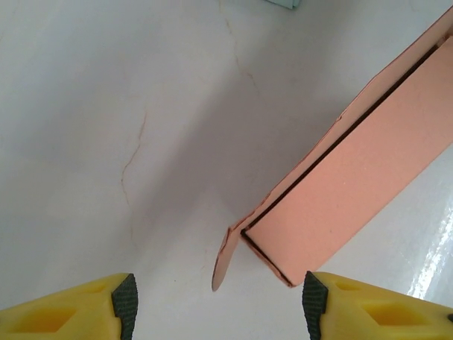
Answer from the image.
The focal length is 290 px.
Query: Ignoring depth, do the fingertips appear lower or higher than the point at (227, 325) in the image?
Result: In the image, the fingertips appear higher than the point at (227, 325).
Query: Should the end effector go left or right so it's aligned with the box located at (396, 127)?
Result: My answer: right.
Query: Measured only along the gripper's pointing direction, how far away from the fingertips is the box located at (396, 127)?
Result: Estimated 7.1cm.
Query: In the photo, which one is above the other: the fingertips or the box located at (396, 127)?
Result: The box located at (396, 127) appears above the fingertips in the photo.
